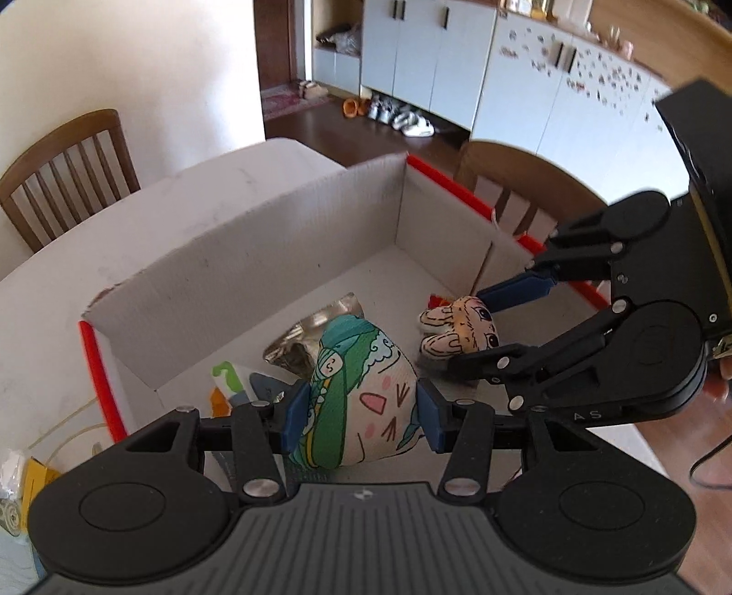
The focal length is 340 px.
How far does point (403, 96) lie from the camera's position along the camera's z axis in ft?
6.554

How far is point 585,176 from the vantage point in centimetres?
139.2

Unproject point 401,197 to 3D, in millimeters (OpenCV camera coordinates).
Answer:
(36, -99, 305)

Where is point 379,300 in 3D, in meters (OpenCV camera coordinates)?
(0.016, -0.005, 0.311)

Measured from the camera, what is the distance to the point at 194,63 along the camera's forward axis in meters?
0.799

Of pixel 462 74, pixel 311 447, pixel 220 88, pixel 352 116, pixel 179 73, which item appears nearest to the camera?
pixel 311 447

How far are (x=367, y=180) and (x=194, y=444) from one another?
0.237m

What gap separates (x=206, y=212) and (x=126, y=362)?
237mm

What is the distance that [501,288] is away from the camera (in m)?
0.199

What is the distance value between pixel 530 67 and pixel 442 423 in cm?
186.1

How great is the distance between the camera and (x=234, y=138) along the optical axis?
1.121 m

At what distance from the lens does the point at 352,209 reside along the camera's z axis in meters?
0.278

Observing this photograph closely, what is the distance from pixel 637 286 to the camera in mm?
111

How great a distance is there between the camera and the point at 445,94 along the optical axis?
68.87 inches

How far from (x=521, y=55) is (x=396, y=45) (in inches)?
34.50

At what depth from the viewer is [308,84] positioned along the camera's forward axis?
2.363m

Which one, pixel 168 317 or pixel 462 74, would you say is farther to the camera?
pixel 462 74

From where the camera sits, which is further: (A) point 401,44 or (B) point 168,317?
(A) point 401,44

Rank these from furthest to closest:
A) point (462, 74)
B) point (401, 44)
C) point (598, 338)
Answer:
point (401, 44) → point (462, 74) → point (598, 338)

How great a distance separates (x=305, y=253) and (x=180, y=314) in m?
0.111

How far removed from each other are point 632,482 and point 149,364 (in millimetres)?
280

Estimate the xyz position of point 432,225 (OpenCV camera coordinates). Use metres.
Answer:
(0.061, -0.070, 0.292)

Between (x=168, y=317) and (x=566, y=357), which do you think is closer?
(x=566, y=357)
